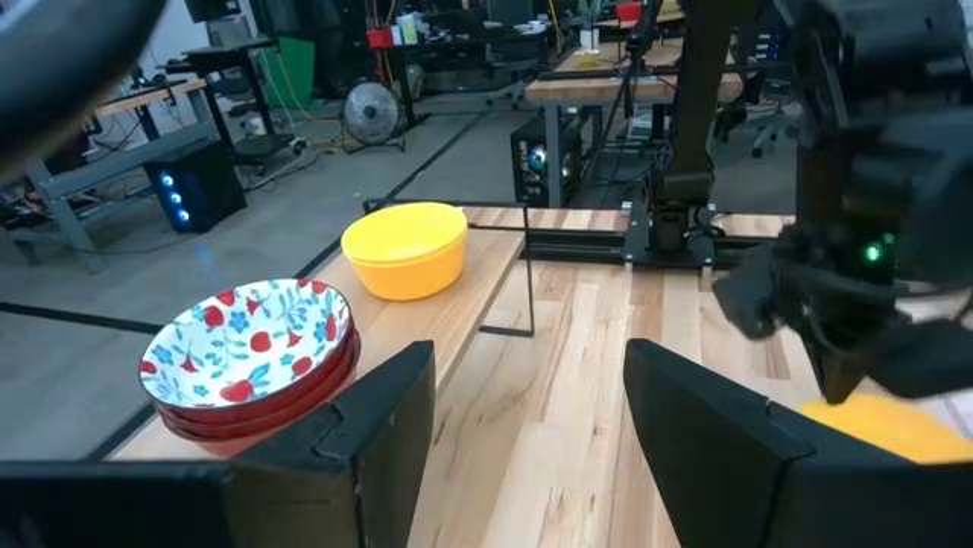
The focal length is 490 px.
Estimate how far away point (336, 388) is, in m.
0.284
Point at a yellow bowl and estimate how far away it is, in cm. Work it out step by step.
Location: (414, 273)
Endpoints: (350, 261), (464, 242)
Apparent span = sqrt((464 - 350)^2 + (261 - 242)^2) = 116 px
Real span: about 10.1 cm
Depth = focal length * real span / apparent span = 490 * 10.1 / 116 = 42.7 cm
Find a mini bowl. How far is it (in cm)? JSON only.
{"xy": [198, 433], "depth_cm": 25.8}
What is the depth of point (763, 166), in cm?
306.5
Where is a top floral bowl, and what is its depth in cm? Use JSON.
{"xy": [234, 360], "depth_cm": 33.5}
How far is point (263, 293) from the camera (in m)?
0.342
